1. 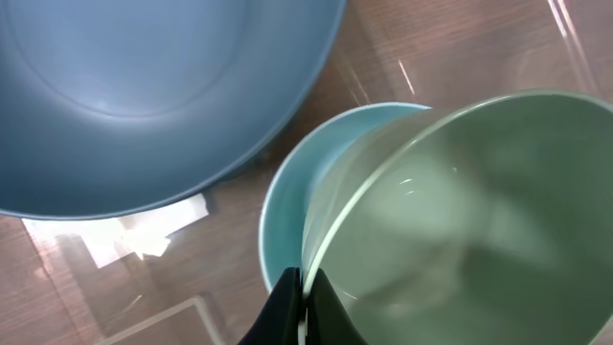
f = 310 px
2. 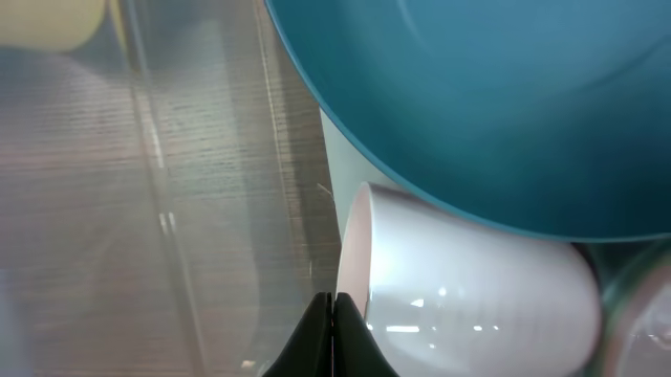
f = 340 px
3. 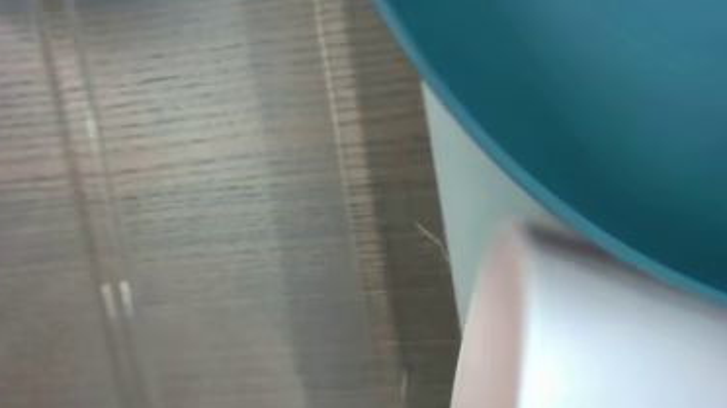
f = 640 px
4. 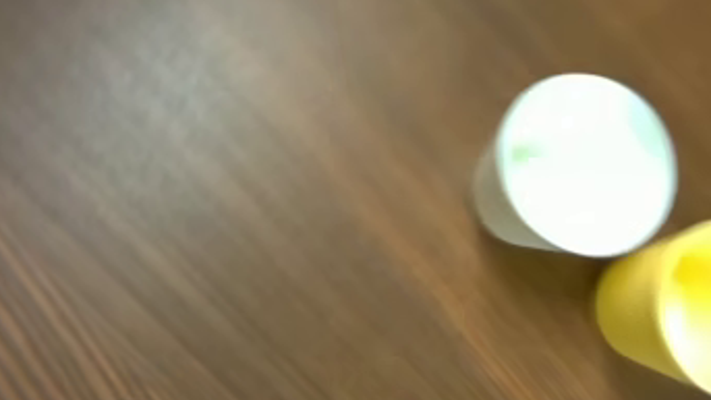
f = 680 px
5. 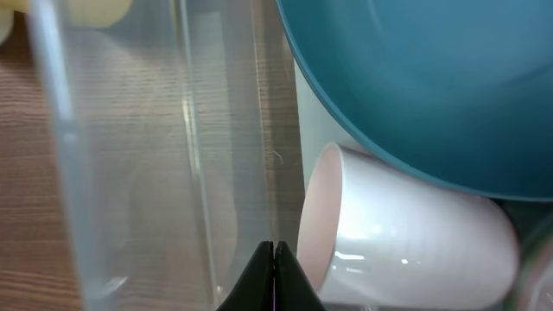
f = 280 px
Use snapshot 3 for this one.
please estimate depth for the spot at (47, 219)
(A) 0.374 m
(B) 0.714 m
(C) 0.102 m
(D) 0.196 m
(D) 0.196 m
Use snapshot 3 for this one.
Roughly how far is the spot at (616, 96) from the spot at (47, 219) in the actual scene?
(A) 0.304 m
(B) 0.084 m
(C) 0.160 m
(C) 0.160 m
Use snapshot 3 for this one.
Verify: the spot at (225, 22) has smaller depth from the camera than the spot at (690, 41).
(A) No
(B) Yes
(A) No
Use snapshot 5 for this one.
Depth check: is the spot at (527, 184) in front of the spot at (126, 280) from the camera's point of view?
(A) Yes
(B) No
(A) Yes
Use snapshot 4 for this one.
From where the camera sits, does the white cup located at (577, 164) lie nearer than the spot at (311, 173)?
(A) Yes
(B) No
(A) Yes
